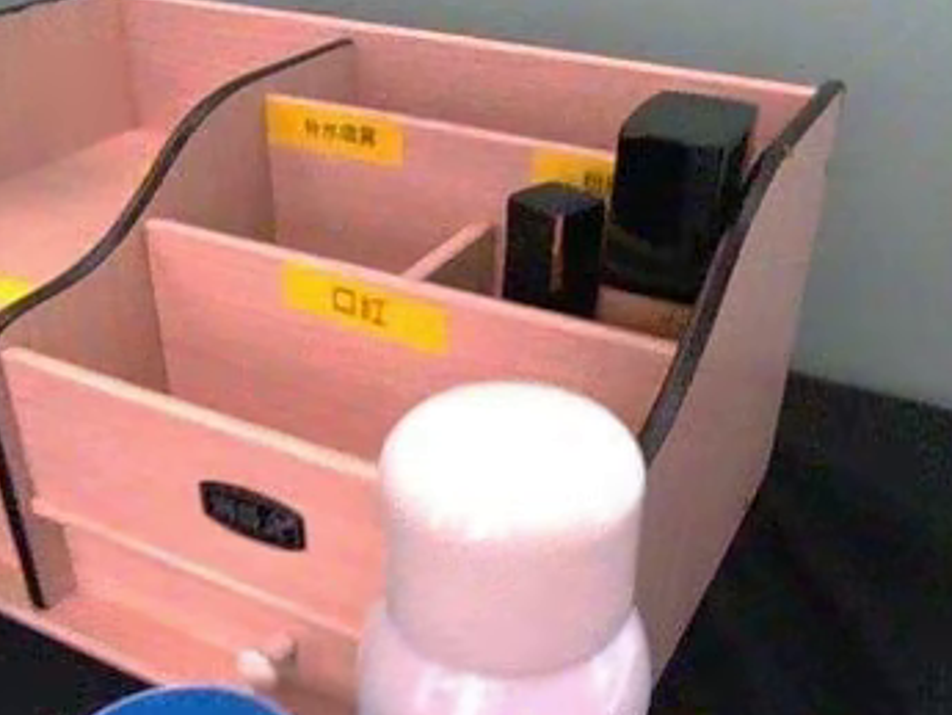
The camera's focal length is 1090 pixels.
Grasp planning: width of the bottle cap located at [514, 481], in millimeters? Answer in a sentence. Side to side, the width of the bottle cap located at [514, 481] is about 32 millimeters.
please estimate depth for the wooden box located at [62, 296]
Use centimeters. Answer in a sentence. From where the picture was taken, the wooden box located at [62, 296] is about 29 centimeters away.
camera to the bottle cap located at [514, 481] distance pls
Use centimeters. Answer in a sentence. The z-distance from the camera to the bottle cap located at [514, 481] is 13 centimeters.
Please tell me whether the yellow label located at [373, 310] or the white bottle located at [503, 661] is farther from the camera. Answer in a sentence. Ranking the yellow label located at [373, 310] and the white bottle located at [503, 661] by depth, the farther comes out as the yellow label.
